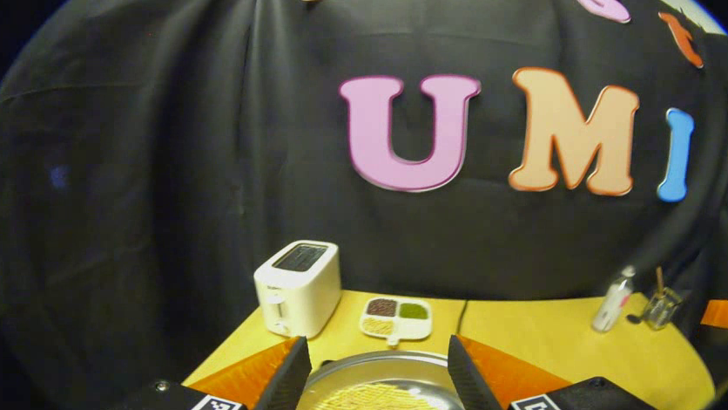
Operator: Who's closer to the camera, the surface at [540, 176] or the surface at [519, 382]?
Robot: surface at [519, 382]
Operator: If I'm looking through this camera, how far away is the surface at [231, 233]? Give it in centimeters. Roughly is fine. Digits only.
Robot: 67
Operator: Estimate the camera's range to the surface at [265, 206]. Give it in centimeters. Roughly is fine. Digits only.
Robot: 68
